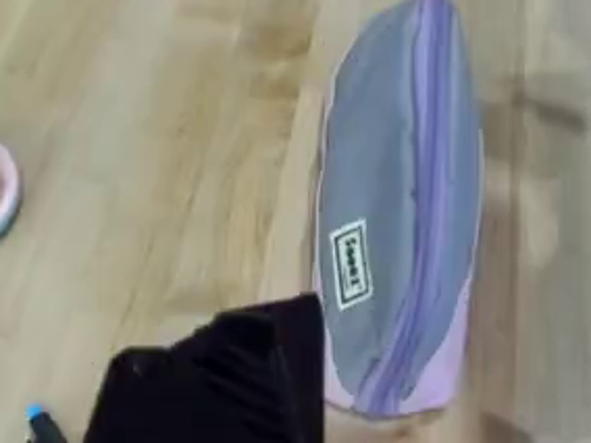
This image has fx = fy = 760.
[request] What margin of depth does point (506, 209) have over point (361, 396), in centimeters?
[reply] 9.3
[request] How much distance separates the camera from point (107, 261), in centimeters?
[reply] 40.9
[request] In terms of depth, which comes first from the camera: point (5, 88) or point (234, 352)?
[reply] point (234, 352)
